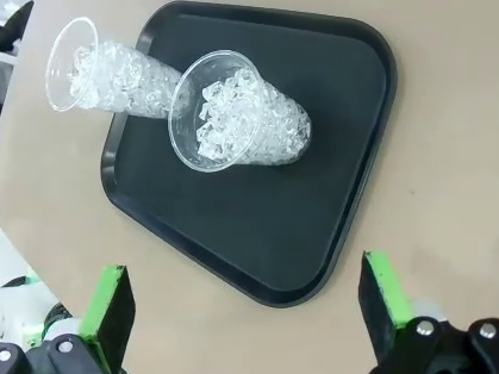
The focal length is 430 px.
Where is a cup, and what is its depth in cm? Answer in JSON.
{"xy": [229, 119], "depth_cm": 31.4}
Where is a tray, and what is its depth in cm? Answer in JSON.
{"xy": [266, 229], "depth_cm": 41.0}
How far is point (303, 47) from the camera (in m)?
0.411
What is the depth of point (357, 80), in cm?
36.1
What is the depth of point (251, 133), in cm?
30.9
